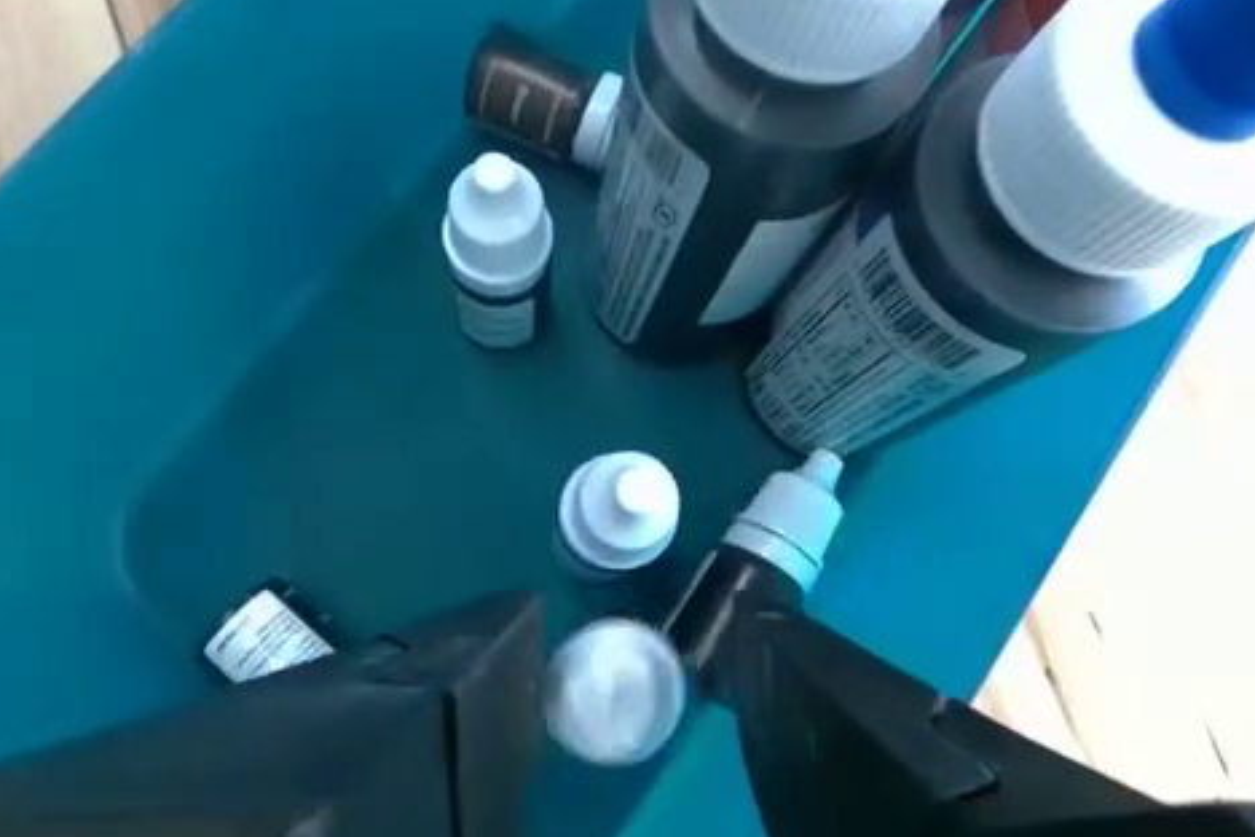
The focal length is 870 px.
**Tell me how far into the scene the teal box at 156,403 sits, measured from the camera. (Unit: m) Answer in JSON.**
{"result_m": 0.15}

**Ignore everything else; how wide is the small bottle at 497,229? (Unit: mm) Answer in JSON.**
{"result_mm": 17}

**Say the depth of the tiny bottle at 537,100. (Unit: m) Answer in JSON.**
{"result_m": 0.16}

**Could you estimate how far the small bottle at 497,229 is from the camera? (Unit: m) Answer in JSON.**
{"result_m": 0.13}

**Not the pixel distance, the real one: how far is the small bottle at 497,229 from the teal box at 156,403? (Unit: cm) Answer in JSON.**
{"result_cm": 7}

